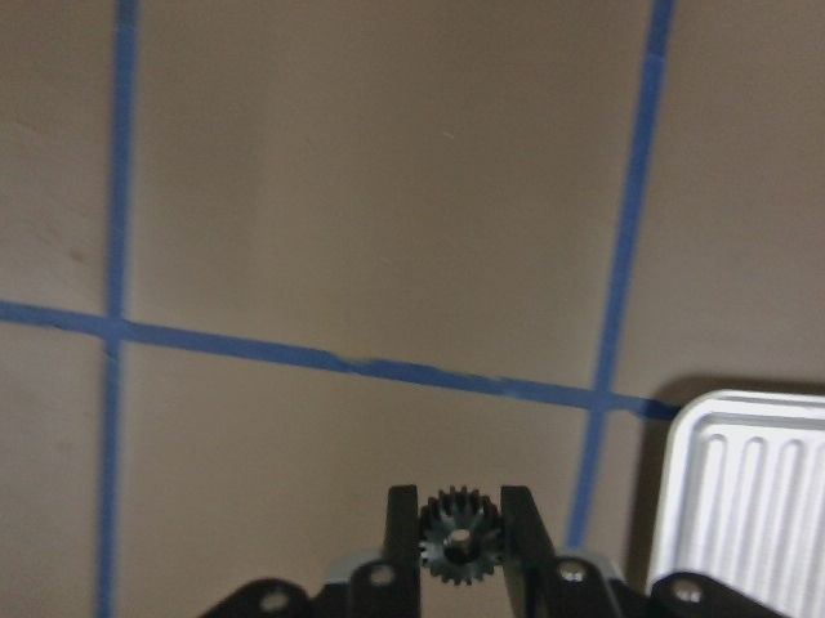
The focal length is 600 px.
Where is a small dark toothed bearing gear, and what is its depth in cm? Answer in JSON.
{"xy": [459, 520], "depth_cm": 14.6}
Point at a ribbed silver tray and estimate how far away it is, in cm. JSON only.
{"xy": [740, 518], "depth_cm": 31.1}
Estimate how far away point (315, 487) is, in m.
0.31
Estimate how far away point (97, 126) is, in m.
0.28
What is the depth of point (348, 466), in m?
0.30
